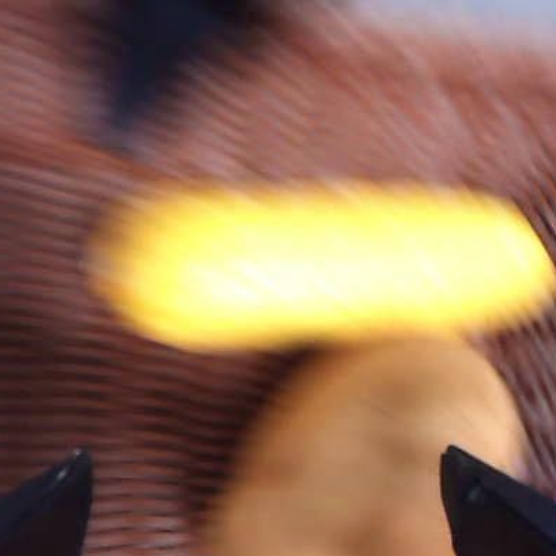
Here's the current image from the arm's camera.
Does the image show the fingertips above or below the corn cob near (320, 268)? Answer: below
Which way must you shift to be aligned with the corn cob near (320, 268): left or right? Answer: right
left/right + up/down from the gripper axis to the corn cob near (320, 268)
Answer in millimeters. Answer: 14mm right, 31mm up
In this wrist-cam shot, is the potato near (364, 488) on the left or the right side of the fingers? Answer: right
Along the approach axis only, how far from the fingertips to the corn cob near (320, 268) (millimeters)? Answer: 50mm
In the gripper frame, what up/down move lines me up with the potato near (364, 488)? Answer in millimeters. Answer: 24mm down
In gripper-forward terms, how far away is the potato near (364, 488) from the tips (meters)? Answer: 0.030m
